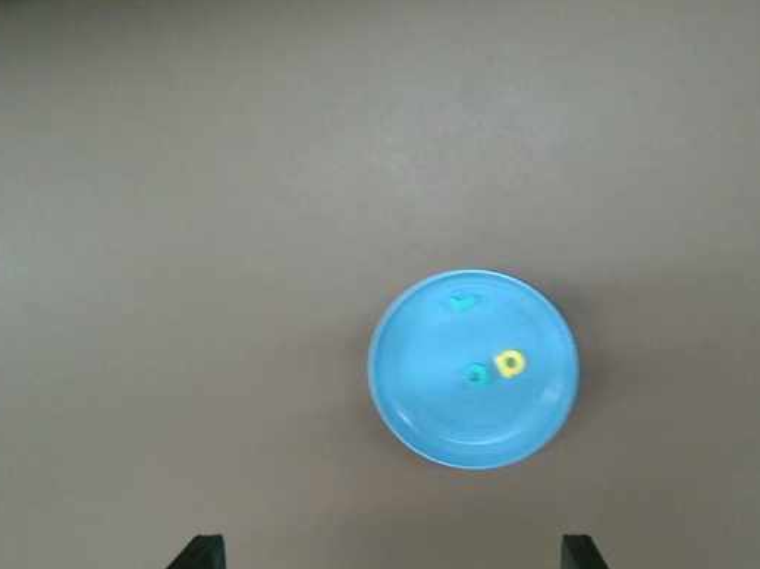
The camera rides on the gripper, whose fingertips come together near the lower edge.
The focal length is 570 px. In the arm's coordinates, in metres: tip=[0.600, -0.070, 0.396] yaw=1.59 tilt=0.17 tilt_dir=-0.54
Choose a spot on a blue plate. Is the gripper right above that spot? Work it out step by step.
Blue plate: at (474, 370)
Going straight down, the gripper lands at: (457, 301)
Offset right in the image: about 0.016 m
Offset up in the image: about -0.068 m
Image right, in the arm's axes = (cos(yaw), sin(yaw)) = (cos(1.59), sin(1.59)) = (-0.019, 1.000)
Image up, in the arm's axes = (-sin(yaw), cos(yaw)) = (-1.000, -0.019)
Move = offset right * image right + offset up * image up = 0.016 * (-0.019, 1.000) + (-0.068) * (-1.000, -0.019) = (0.068, 0.017) m
Target = tip + move = (0.600, -0.070) + (0.068, 0.017) = (0.668, -0.053) m
Length of the move = sqrt(0.068^2 + 0.017^2) = 0.070 m
Lined up (within 0.02 m)? 0.070 >= 0.02, so no
